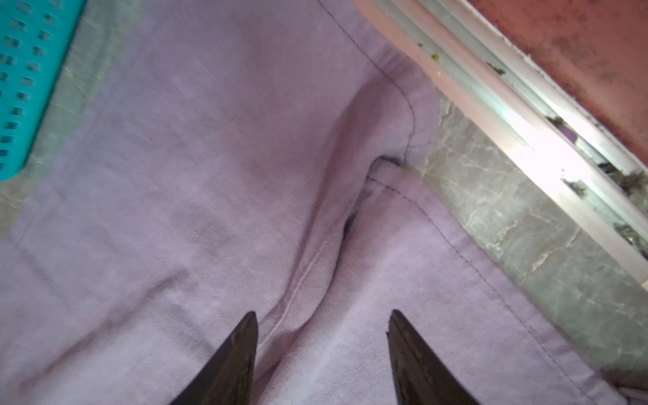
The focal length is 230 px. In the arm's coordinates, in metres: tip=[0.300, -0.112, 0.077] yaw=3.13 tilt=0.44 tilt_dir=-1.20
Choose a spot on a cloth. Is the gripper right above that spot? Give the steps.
Cloth: at (208, 208)
Spot straight below the gripper: (333, 268)
Gap right in the picture ≈ -0.091 m
Gap up in the picture ≈ 0.038 m
Picture right, in the arm's axes = (cos(yaw), sin(yaw)) = (cos(3.13), sin(3.13)) = (-1.000, 0.012)
Picture up, in the arm's axes = (-sin(yaw), cos(yaw)) = (-0.012, -1.000)
Move = gap right × picture right + gap up × picture up = -0.091 × (-1.000, 0.012) + 0.038 × (-0.012, -1.000) = (0.091, -0.039) m
Target = tip + move = (0.300, -0.112) + (0.091, -0.039) = (0.391, -0.151) m
Distance to move = √(0.091² + (-0.039)²) = 0.099 m
Lined up (within 0.02 m)? 0.099 ≥ 0.02, so no
